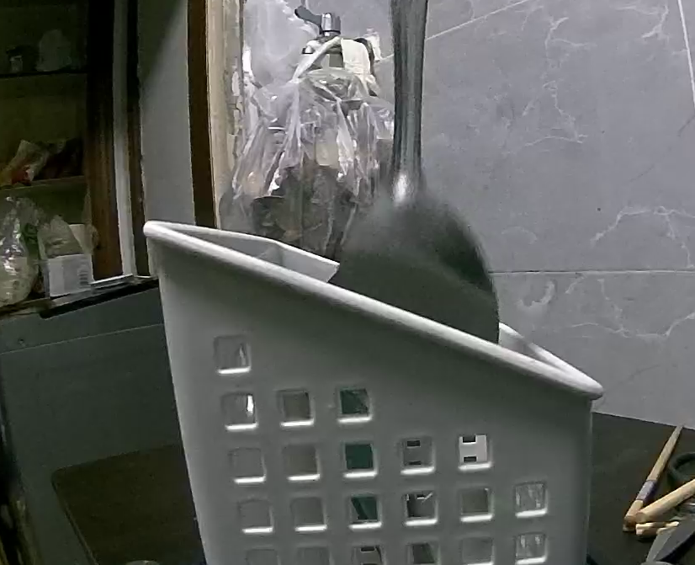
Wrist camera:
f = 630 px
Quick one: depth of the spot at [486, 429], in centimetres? 9.8 cm
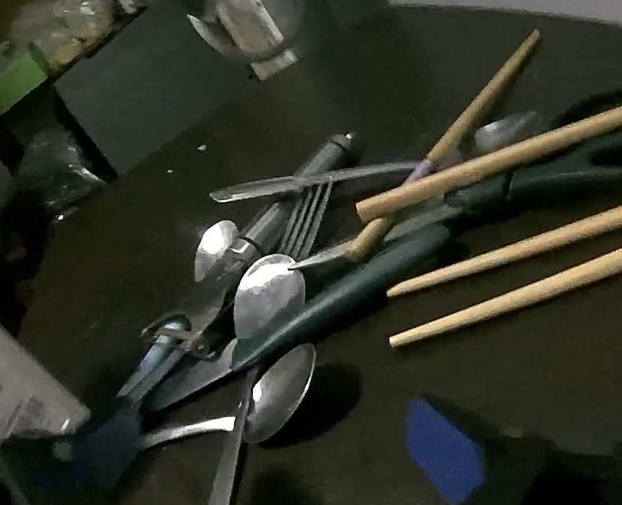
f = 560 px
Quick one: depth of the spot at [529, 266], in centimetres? 19.2 cm
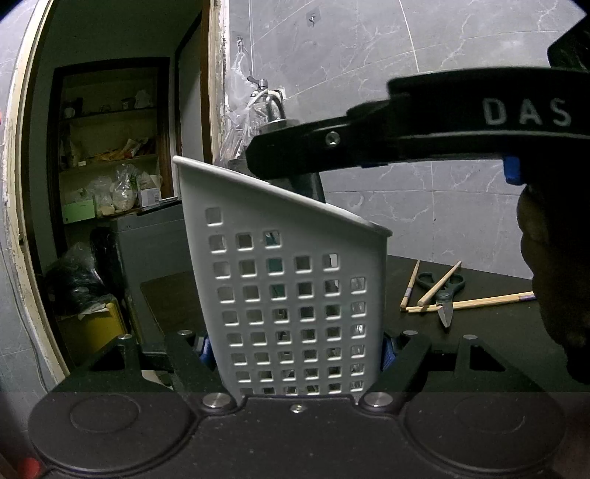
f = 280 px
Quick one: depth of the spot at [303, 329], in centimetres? 10.1 cm
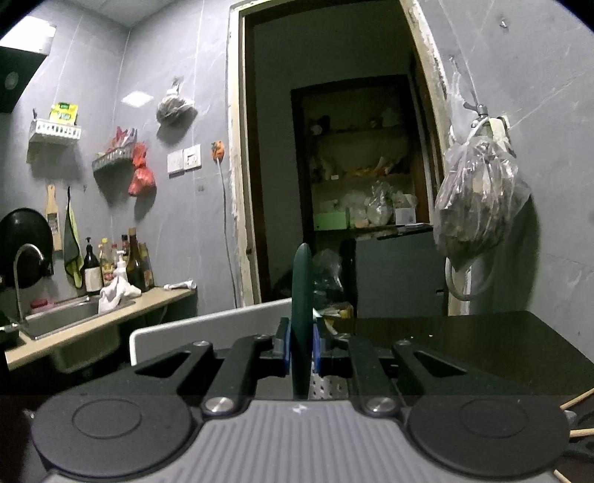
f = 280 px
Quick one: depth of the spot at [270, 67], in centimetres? 191.3 cm
